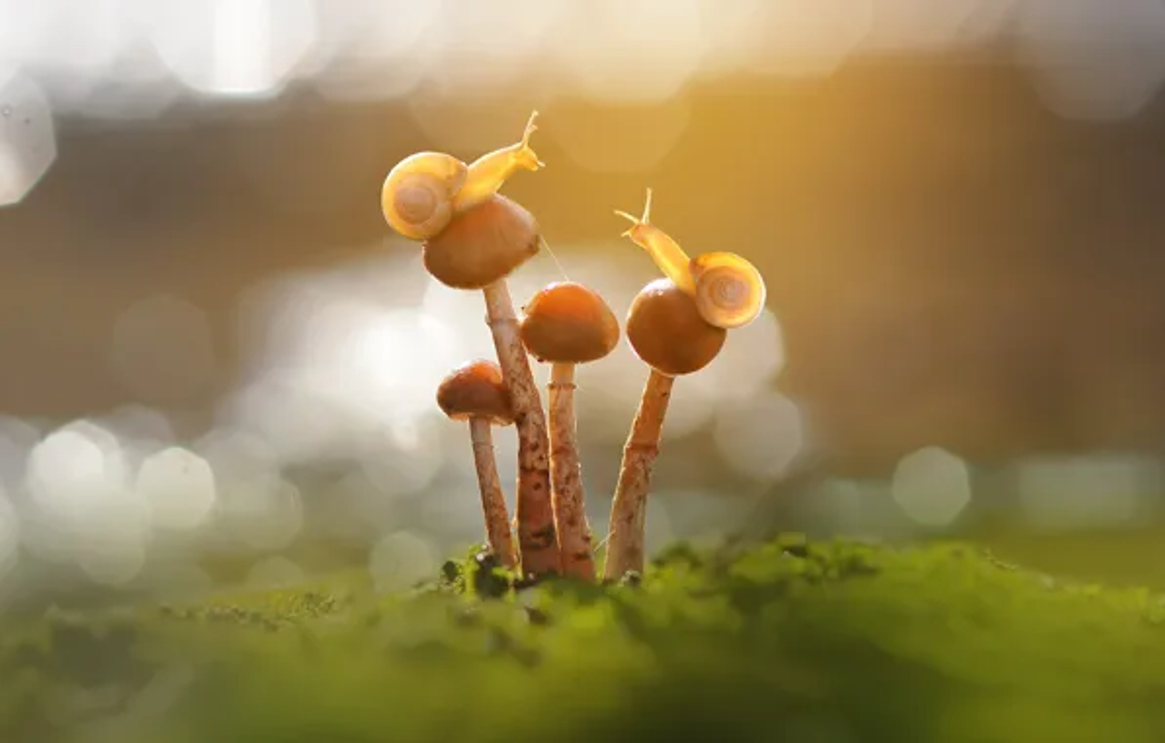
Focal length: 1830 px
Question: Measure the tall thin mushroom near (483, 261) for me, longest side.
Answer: Lengthwise, the tall thin mushroom near (483, 261) comes in at around 2.2 inches.

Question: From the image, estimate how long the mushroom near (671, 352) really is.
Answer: At full length, the mushroom near (671, 352) measures close to 1.8 inches.

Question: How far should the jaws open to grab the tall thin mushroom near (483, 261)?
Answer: The tall thin mushroom near (483, 261) is roughly 0.5 inches across.

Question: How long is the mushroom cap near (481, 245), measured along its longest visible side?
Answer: At full length, the mushroom cap near (481, 245) measures close to 0.6 inches.

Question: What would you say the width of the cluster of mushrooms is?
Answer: The real-world width of the cluster of mushrooms is close to 1.8 inches.

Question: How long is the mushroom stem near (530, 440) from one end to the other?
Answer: The true length of the mushroom stem near (530, 440), not its pixel size, is 1.6 inches.

